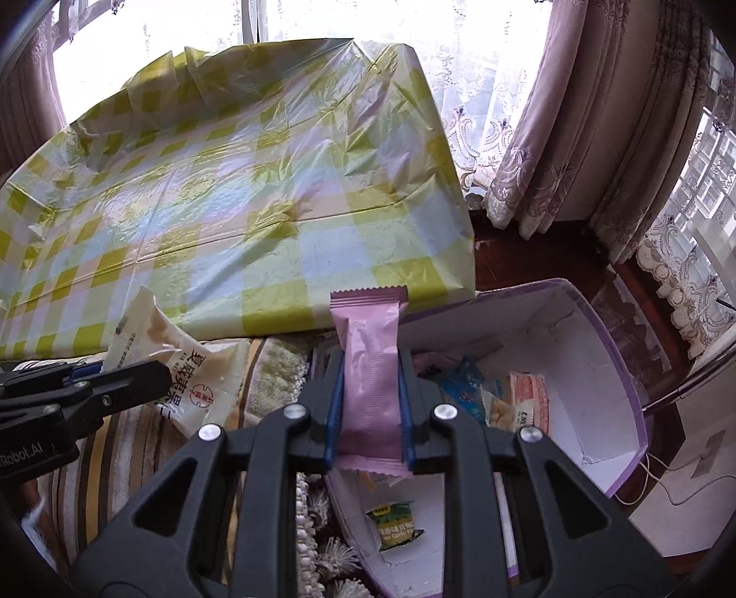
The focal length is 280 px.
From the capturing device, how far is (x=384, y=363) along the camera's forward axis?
0.102m

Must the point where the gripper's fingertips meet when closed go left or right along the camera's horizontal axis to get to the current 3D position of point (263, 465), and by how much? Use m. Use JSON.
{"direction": "left", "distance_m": 0.028}

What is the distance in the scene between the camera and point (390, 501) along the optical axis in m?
0.225

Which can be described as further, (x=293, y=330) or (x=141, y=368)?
(x=293, y=330)

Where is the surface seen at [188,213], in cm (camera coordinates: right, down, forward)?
(-22.5, -9.0, 28.6)

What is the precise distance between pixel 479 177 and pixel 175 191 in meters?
1.143

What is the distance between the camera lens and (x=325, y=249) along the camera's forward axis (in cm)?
25.5

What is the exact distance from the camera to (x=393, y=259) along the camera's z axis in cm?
25.1

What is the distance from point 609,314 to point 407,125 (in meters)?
1.471

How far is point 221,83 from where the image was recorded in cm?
45.4

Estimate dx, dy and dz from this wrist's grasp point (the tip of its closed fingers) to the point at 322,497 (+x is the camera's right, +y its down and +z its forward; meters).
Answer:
(-0.036, 0.110, 0.025)

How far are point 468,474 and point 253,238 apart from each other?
26.7 centimetres

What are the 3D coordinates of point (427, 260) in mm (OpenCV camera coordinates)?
(50, -24, 253)

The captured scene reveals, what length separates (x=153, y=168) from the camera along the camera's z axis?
37.0 cm

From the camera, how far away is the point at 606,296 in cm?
114.9

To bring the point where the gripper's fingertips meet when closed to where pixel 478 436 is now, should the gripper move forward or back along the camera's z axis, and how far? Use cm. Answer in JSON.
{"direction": "back", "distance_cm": 6.3}

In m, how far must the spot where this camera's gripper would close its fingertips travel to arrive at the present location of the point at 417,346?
0.184

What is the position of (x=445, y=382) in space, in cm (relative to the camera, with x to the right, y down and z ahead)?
(7.6, 9.9, 27.3)

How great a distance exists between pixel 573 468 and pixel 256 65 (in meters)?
0.751

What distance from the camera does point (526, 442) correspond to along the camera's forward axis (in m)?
0.062

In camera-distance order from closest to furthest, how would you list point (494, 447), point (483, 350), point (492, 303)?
point (494, 447)
point (492, 303)
point (483, 350)

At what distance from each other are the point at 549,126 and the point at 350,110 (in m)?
0.749

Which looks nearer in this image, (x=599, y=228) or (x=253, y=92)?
(x=253, y=92)

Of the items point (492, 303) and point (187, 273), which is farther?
point (492, 303)

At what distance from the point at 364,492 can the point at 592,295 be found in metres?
1.482

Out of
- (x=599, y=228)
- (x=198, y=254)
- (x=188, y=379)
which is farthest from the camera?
(x=599, y=228)

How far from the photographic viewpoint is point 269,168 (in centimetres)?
33.8
